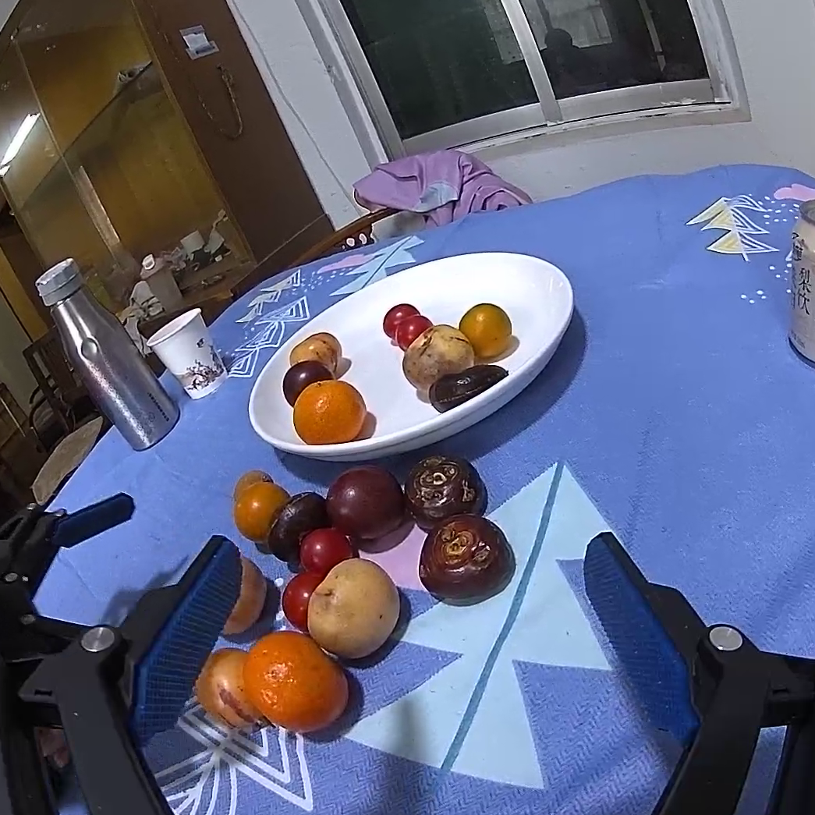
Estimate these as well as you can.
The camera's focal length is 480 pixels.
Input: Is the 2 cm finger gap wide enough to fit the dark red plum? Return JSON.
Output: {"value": false}
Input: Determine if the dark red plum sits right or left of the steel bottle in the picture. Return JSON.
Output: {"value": "right"}
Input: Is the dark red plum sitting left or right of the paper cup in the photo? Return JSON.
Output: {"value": "right"}
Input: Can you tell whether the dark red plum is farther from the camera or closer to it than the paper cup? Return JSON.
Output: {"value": "closer"}
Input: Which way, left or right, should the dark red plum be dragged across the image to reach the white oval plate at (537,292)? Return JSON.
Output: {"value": "right"}
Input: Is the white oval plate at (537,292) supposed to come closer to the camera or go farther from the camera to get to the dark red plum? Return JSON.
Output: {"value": "closer"}
